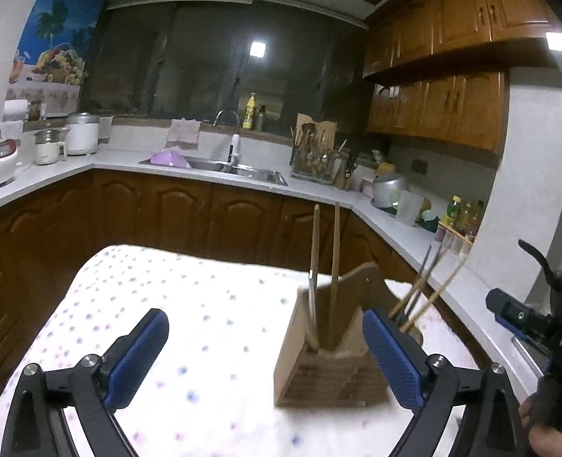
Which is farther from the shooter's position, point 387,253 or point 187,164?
point 187,164

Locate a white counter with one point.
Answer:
(123,158)

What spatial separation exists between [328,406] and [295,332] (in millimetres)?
134

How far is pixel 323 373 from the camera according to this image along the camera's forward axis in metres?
0.221

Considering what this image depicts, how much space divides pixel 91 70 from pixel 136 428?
2.425 m

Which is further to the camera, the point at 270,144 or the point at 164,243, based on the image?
the point at 270,144

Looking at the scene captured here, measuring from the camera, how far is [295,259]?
1349 mm

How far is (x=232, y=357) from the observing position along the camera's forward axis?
303mm

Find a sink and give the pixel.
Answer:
[235,168]

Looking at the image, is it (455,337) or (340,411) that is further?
(455,337)

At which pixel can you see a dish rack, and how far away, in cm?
[315, 158], 151.7 cm

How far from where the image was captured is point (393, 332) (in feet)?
0.283

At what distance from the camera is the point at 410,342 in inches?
3.08

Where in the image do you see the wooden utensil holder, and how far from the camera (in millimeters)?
[327,373], 222 millimeters

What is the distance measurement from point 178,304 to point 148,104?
182.7 centimetres

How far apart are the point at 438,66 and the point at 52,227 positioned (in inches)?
79.81

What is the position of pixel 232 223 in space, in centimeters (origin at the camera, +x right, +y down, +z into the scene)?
(-24.7, -2.8, 123.2)

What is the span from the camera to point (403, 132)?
4.133 ft

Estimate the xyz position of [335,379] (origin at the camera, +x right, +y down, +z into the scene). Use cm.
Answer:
(6.3, 16.2, 22.8)

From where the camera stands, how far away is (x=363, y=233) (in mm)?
1097

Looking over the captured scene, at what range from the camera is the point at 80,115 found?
1.033 meters

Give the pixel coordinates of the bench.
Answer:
[195, 317]
